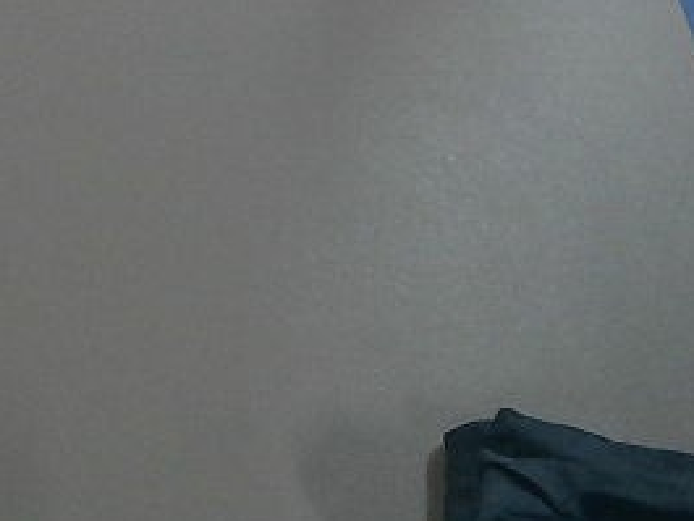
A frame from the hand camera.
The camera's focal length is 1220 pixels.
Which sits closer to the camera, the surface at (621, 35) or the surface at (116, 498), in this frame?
surface at (116, 498)

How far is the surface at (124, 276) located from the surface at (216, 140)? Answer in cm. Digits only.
5.0

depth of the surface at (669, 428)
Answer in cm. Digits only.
34.1

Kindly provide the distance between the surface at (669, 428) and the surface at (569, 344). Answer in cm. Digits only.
3.5

